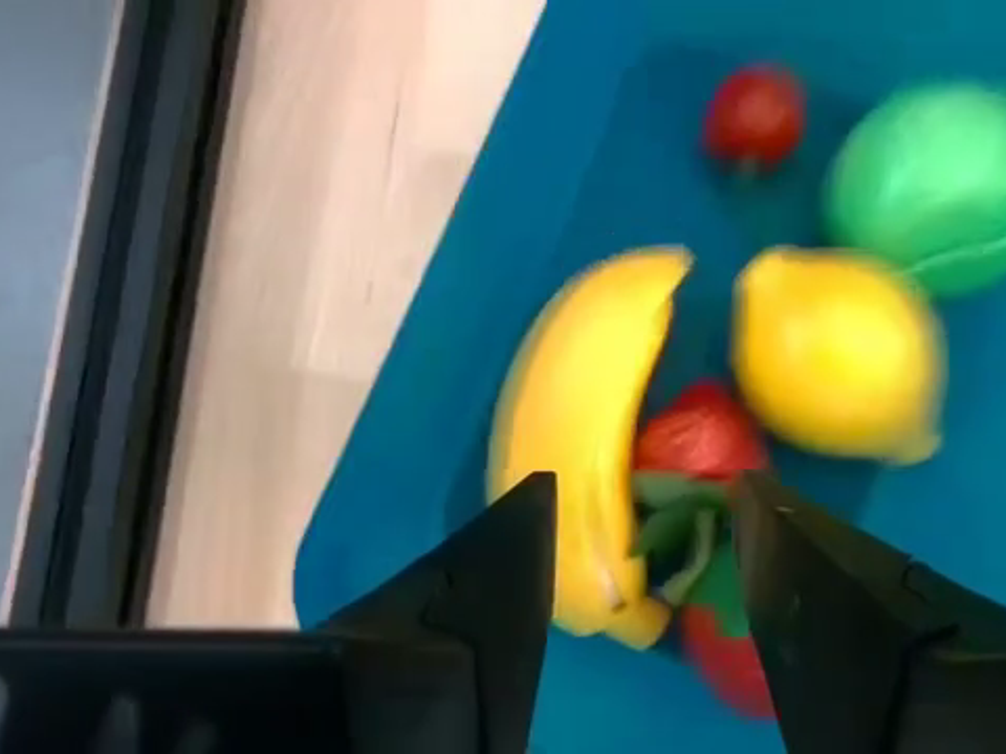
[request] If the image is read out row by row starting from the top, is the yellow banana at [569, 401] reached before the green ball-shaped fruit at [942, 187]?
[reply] No
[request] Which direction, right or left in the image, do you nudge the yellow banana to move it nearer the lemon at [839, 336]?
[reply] Right
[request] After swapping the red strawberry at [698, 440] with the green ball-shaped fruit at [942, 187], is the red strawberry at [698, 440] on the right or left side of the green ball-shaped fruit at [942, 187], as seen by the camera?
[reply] Right
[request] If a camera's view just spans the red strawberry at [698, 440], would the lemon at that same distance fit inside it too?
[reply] No
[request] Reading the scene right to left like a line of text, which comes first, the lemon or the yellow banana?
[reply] The lemon
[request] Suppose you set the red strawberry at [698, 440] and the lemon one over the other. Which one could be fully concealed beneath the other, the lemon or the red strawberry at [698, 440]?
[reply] The red strawberry
